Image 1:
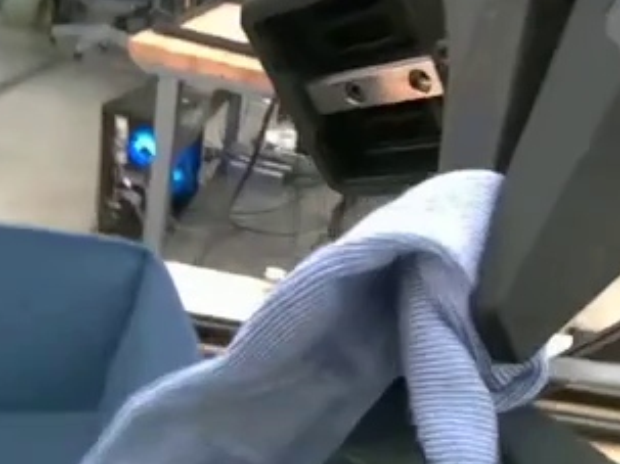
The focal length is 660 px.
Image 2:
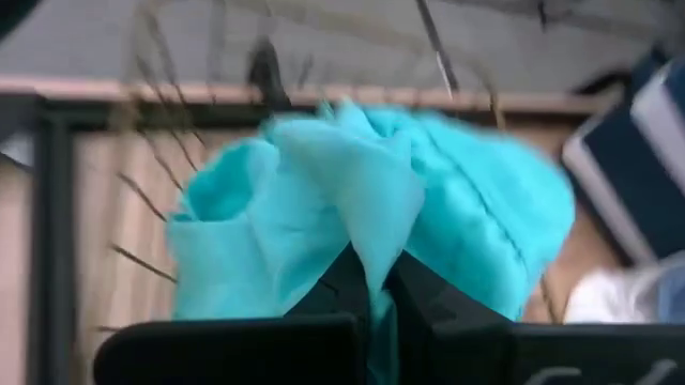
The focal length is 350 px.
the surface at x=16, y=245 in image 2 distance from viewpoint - 0.21 m
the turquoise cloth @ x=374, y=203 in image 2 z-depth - 0.09 m
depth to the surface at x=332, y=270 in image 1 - 0.09 m
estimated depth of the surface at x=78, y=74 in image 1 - 3.73 m
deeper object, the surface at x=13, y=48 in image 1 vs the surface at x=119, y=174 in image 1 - the surface at x=13, y=48 in image 1
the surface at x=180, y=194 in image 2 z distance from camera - 0.26 m
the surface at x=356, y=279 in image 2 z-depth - 0.08 m
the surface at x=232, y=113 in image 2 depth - 0.29 m
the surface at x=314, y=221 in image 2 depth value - 0.10 m
